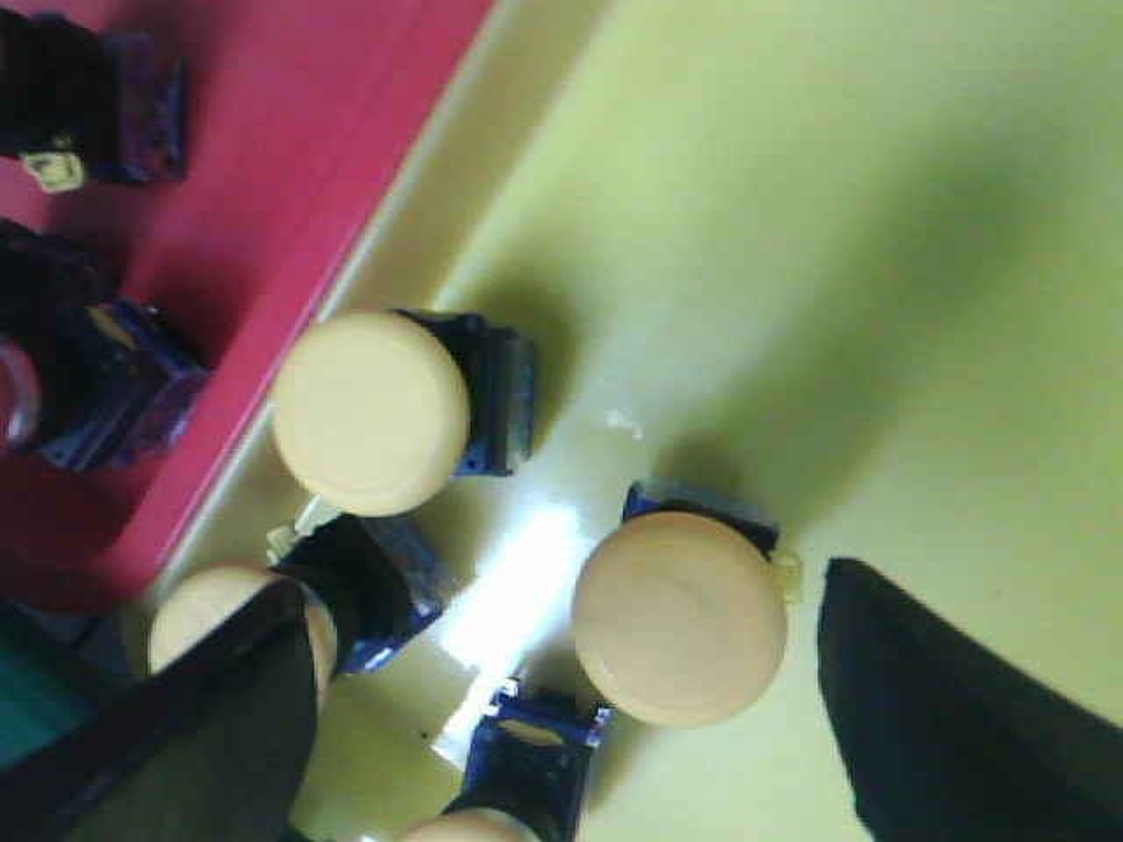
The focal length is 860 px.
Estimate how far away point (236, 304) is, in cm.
24.6
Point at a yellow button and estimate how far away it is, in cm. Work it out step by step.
Pixel: (679, 627)
Opposite edges: (572, 619), (785, 619)
Span in pixels = 785 - 572 = 213 px
Real span ≈ 4.1 cm
Depth = focal length · real span / span in pixels = 860 · 4.1 / 213 = 16.6 cm
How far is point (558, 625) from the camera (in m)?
0.23
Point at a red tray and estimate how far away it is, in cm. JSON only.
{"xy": [313, 95], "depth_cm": 23.7}
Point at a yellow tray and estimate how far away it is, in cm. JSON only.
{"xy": [801, 241], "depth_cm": 21.5}
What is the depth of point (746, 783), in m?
0.23
